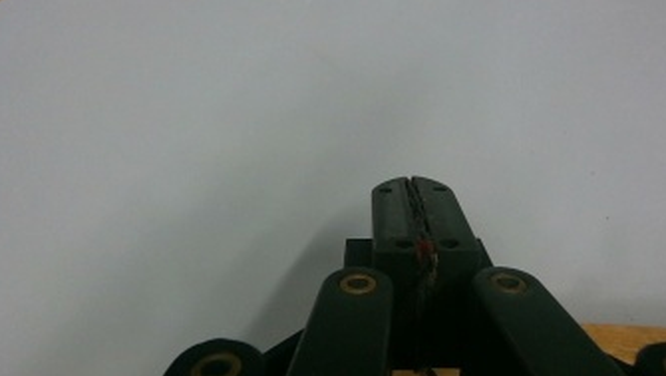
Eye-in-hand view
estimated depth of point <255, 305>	125 millimeters.
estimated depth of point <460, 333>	78 millimeters.
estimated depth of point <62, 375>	122 millimeters.
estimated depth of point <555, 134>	140 millimeters.
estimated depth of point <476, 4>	168 millimeters.
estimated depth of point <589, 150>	136 millimeters.
